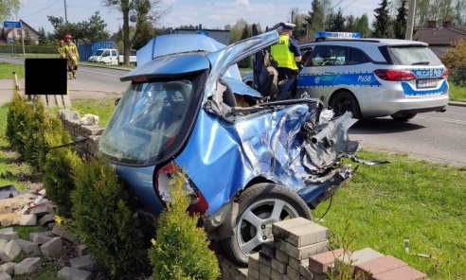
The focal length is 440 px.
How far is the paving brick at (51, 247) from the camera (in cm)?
418.4
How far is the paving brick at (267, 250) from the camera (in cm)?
291.7
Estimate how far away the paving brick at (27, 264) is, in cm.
390.3
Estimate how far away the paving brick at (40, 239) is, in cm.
437.9
